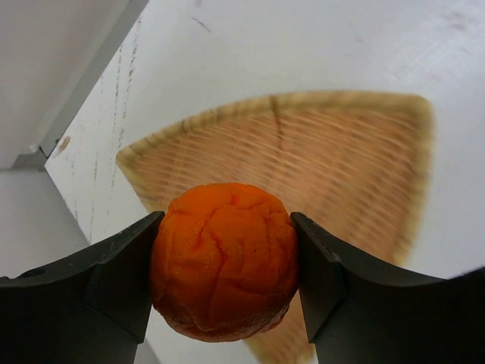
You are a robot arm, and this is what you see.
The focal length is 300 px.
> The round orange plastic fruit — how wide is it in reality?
approximately 6cm
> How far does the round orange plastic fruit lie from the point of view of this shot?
approximately 10cm
